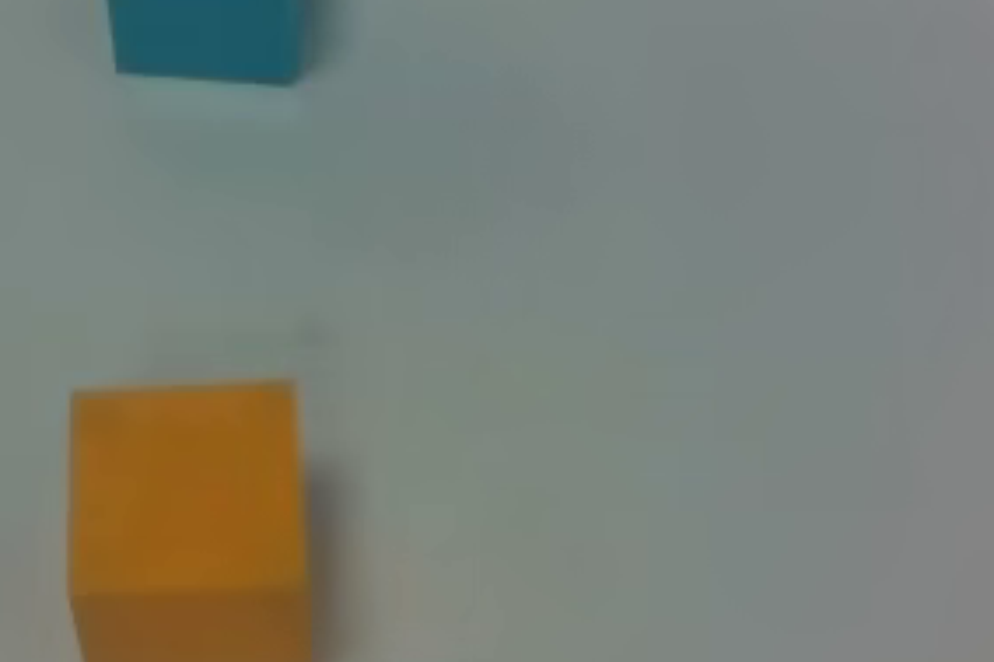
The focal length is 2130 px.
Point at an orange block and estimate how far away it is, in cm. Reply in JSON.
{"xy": [187, 520], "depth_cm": 36.3}
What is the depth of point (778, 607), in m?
0.391
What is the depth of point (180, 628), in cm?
36.6
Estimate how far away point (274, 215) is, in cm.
44.9
